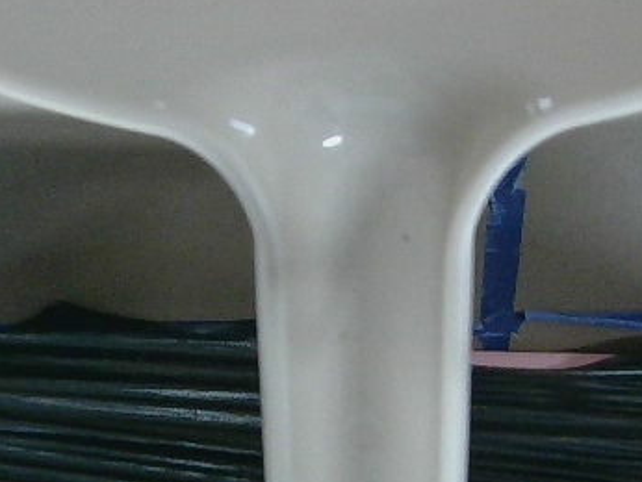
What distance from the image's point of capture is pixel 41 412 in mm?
239

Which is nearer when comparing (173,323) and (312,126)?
(312,126)

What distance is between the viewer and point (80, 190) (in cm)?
24.0

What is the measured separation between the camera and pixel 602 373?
248mm

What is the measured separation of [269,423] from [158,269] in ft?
0.396

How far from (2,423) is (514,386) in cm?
14.5

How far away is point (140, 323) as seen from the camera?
267 mm

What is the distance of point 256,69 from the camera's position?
0.147 meters

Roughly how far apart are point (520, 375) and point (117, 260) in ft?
0.404

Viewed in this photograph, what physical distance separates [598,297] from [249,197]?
0.150m

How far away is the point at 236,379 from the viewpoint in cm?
24.6

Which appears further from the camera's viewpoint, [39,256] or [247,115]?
[39,256]

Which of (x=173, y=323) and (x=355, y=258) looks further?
(x=173, y=323)

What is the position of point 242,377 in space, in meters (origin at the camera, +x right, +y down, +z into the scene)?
(-0.023, 0.039, 0.246)

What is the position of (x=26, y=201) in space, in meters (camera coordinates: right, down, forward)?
(-0.084, -0.011, 0.243)

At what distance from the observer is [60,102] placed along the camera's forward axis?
13.1 cm

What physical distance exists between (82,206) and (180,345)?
0.165 feet

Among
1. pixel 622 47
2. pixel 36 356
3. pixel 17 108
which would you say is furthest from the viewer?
pixel 36 356

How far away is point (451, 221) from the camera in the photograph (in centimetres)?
13.8

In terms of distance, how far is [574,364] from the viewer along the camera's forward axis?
25.8 cm

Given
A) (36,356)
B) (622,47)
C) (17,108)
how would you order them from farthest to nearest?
(36,356), (17,108), (622,47)

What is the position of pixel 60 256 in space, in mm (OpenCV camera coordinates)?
(-78, 5, 256)

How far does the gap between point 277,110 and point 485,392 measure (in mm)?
132
